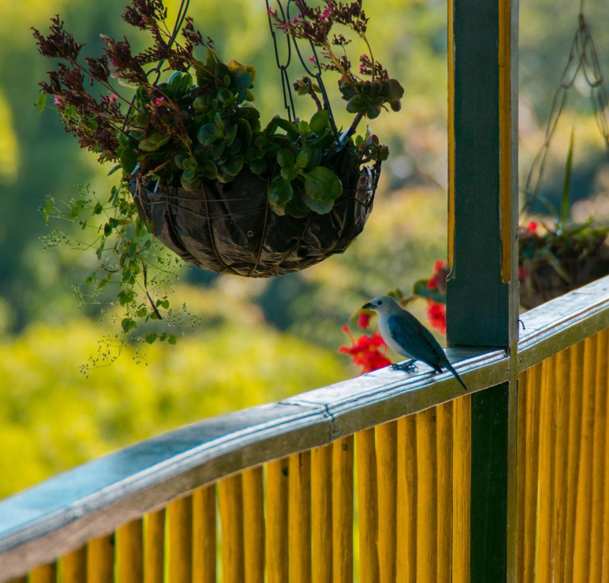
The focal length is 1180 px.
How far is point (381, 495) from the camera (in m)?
1.354
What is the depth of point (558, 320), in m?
1.679
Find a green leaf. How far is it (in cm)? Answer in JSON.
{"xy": [566, 182], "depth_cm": 228.0}
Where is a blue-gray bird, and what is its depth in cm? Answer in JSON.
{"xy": [408, 337], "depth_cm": 142.1}
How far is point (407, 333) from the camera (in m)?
1.429
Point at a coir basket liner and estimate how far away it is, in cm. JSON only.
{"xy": [252, 223], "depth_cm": 132.3}
